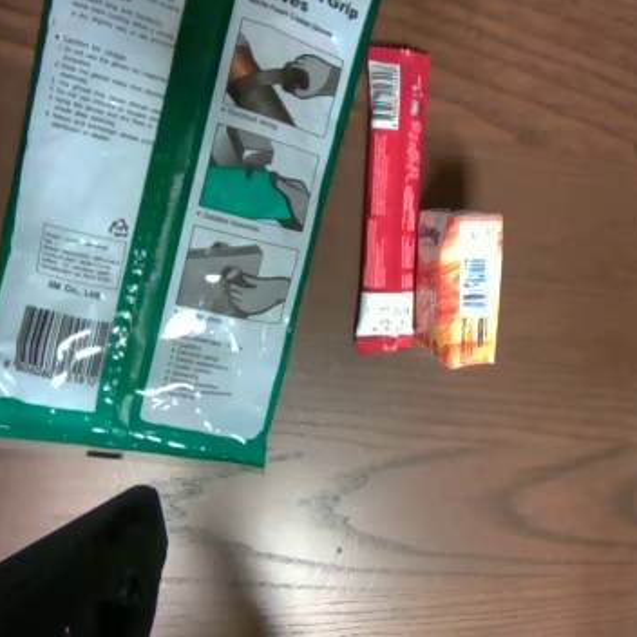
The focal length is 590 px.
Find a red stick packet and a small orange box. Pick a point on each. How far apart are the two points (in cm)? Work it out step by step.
Red stick packet: pixel (399, 64), depth ≈ 29.3 cm
Small orange box: pixel (460, 236), depth ≈ 27.3 cm
Offset across the image ≈ 9.3 cm
Depth offset = 29.3 − 27.3 = 2.0 cm
Straight-line distance = √(offset across the image² + depth offset²) = √(9.3² + 2.0²) = 9.5 cm
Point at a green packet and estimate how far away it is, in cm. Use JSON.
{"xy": [190, 100], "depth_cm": 26.0}
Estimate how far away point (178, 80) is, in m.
0.258
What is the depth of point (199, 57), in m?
0.258
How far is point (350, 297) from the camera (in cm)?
31.7
